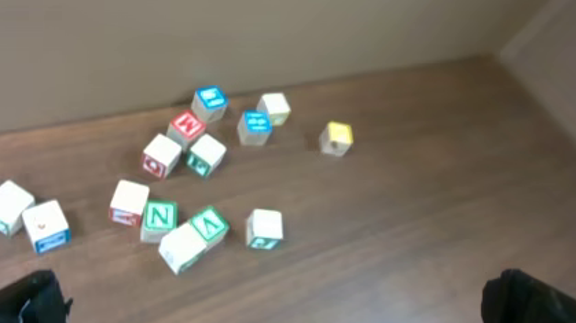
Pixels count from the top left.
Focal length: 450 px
* **L/R of the whitish wooden cube seen at (x=10, y=201) w.r.t. gripper:** left
* **L/R of the red-marked cube seen at (x=187, y=127) w.r.t. gripper:** left
